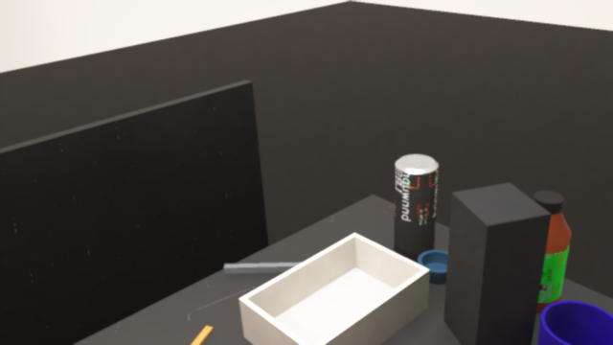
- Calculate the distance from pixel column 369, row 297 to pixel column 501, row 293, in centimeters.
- 17.3 cm
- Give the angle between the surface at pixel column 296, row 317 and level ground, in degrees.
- 0 deg
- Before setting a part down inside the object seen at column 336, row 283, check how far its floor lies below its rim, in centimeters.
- 4.8 cm
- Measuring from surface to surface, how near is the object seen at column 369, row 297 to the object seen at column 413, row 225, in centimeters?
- 5.3 cm
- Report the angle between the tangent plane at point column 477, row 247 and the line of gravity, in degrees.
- 0 deg
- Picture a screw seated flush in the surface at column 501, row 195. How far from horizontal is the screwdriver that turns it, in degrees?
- 90 deg
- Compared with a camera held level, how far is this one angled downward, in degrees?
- 26 deg
